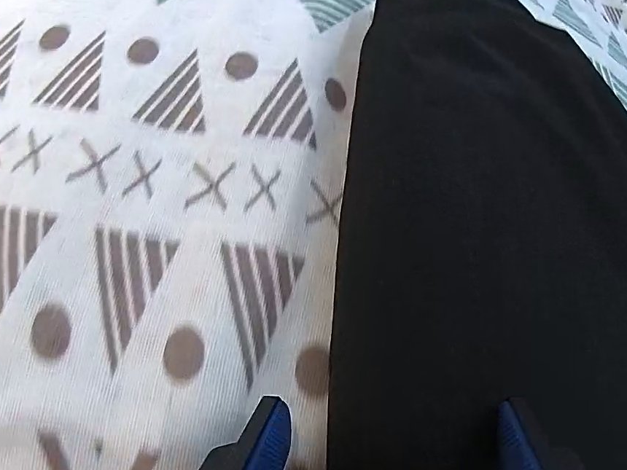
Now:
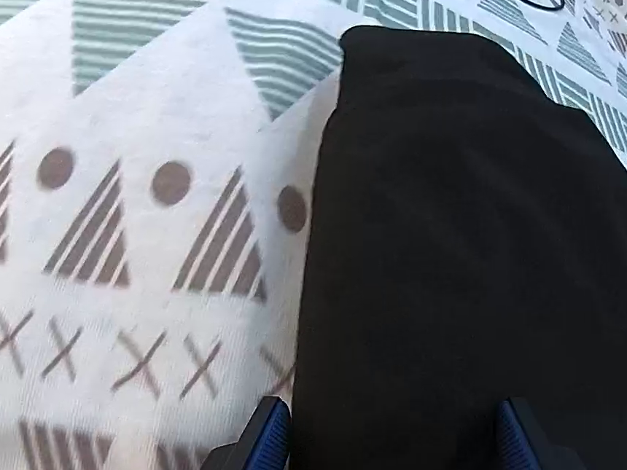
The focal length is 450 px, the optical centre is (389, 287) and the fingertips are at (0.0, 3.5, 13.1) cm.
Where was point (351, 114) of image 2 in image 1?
[384, 32]
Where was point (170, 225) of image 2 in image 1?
[240, 93]
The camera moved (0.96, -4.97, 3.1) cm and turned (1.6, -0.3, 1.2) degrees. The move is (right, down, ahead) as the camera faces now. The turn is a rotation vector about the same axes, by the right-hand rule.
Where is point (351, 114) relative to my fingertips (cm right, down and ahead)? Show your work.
In image 1: (384, 32)
Lens distortion: too large to triangulate
Estimated depth ≈ 15.1 cm
Right of the camera ≈ -1.3 cm
Down from the camera ≈ -6.2 cm
From the fingertips = (right, down, depth) − fingertips = (-1.3, -6.2, 15.1) − (0.0, 3.5, 13.1) = (-1.3, -9.7, 2.0) cm
Between the fingers? no
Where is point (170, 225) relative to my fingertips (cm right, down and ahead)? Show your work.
In image 1: (240, 93)
Lens distortion: too large to triangulate
Estimated depth ≈ 12.6 cm
Right of the camera ≈ -6.7 cm
Down from the camera ≈ -1.9 cm
From the fingertips = (right, down, depth) − fingertips = (-6.7, -1.9, 12.6) − (0.0, 3.5, 13.1) = (-6.7, -5.4, -0.5) cm
Between the fingers? no
